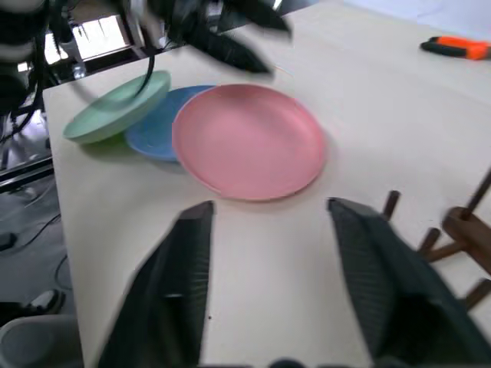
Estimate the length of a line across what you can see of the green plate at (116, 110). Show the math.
True size ≈ 15.9 cm
Edge pixels: (69, 139), (170, 78)
Apparent size = sqrt((170 - 69)^2 + (139 - 78)^2) = 118 px
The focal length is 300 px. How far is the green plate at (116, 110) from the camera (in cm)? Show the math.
Distance from the camera = focal length * true size / apparent size = 300 * 15.9 / 118 = 40.4 cm
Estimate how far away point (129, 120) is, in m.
0.385
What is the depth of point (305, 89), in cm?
47.8
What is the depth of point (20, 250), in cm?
117.4
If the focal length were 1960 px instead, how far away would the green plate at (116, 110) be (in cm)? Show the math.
Distance from the camera = focal length * true size / apparent size = 1960 * 15.9 / 118 = 264.1 cm
